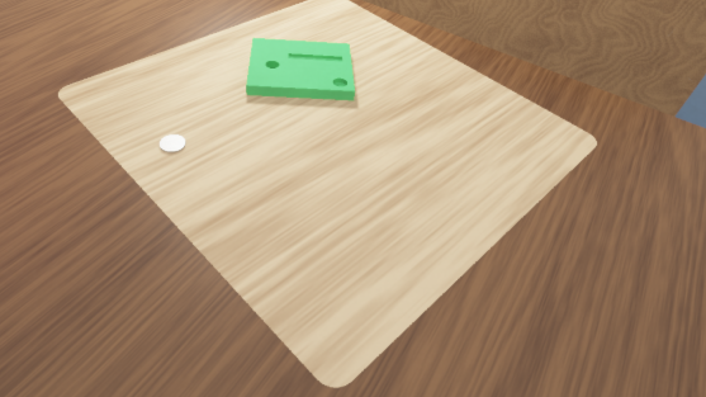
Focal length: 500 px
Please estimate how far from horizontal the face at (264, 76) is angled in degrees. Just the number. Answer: 0
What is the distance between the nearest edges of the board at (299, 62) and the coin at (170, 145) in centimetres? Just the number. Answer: 8.2
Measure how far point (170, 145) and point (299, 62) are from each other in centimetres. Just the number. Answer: 16.1
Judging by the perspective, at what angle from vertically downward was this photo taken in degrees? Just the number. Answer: 43
